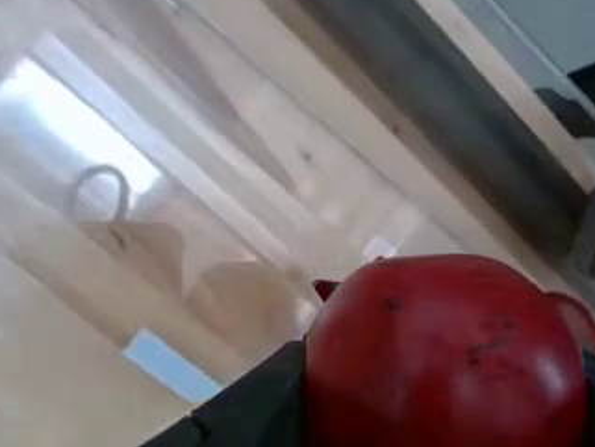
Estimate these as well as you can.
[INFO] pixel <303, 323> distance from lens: 19.1cm.
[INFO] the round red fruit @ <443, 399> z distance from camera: 7.4cm.
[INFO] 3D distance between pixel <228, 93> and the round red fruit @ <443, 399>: 13.6cm.
